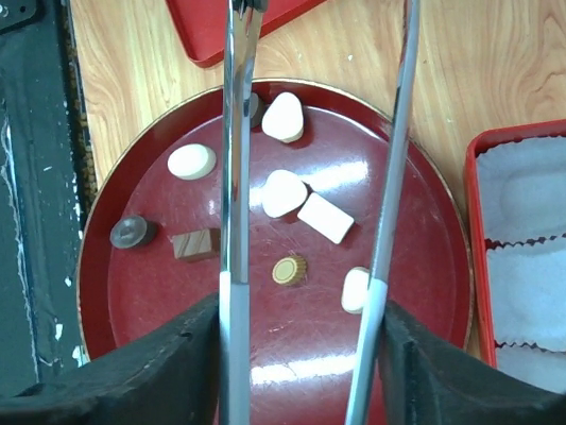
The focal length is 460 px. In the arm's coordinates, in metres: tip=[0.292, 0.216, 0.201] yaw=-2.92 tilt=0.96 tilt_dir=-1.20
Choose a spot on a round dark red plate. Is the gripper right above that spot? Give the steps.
Round dark red plate: at (139, 286)
Going straight down, the gripper lands at: (362, 294)
Offset right in the picture ≈ -0.187 m
Offset up in the picture ≈ 0.005 m
Picture right, in the arm's axes = (cos(yaw), sin(yaw)) = (cos(-2.92), sin(-2.92)) = (-0.976, -0.220)
Picture up, in the arm's axes = (-sin(yaw), cos(yaw)) = (0.220, -0.976)
Move = offset right · picture right + offset up · picture up = -0.187 · (-0.976, -0.220) + 0.005 · (0.220, -0.976) = (0.184, 0.036) m
Goal = tip + move = (0.292, 0.216) + (0.184, 0.036) = (0.476, 0.252) m
Distance to move = √(0.184² + 0.036²) = 0.187 m
Lined up (within 0.02 m)? 0.187 ≥ 0.02, so no
